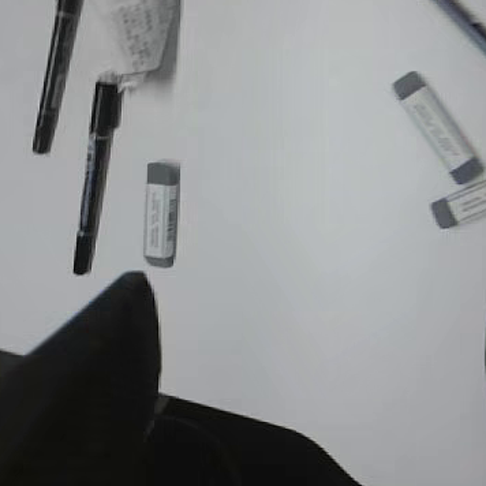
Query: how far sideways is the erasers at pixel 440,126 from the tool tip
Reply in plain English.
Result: The horizontal offset in the image from the tool tip to the erasers at pixel 440,126 is 0.064 metres to the right.
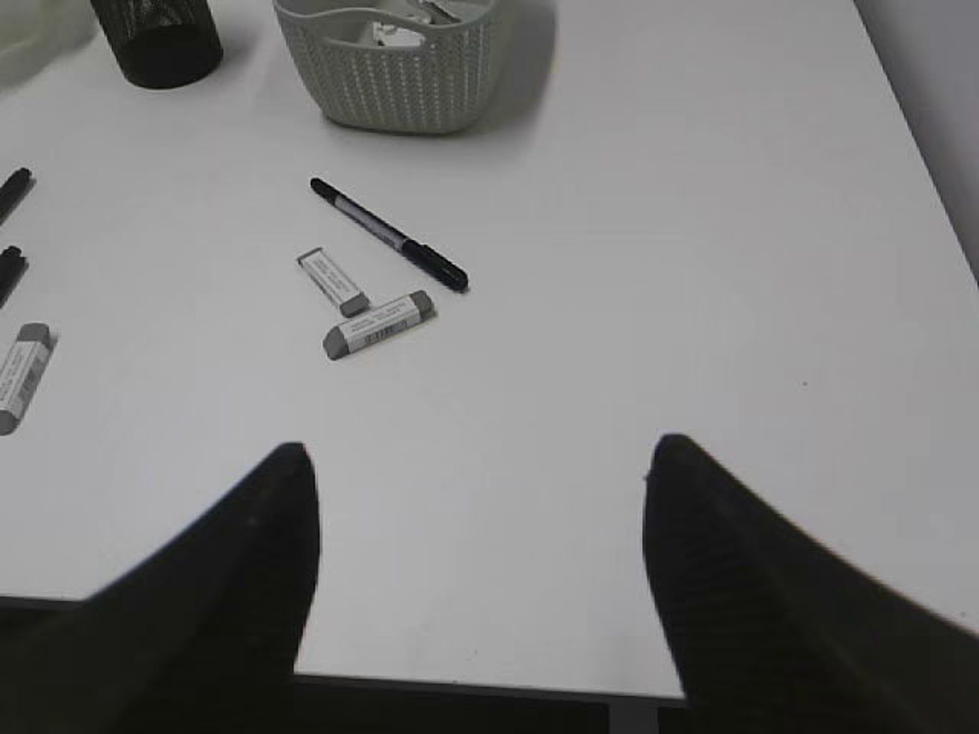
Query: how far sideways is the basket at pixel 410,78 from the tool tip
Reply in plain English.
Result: The horizontal offset in the image from the tool tip to the basket at pixel 410,78 is 0.040 metres to the left.
